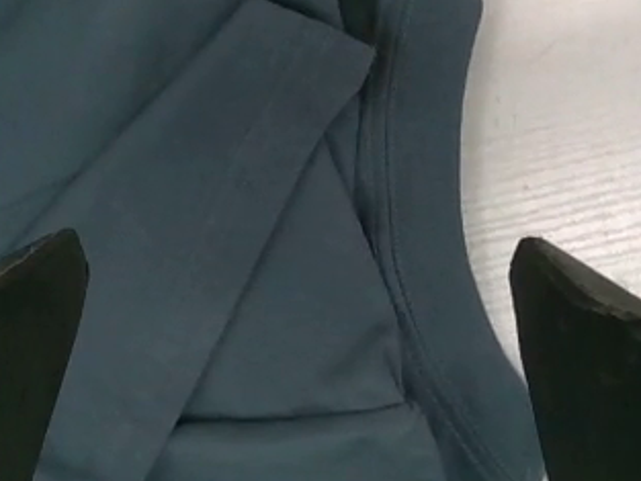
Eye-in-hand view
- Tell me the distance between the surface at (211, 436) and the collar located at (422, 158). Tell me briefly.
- About 12.9 cm.
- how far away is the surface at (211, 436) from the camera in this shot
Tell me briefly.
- 30.2 cm or so.
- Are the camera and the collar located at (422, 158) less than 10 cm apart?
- No.
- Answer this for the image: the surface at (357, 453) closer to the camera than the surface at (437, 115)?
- No.
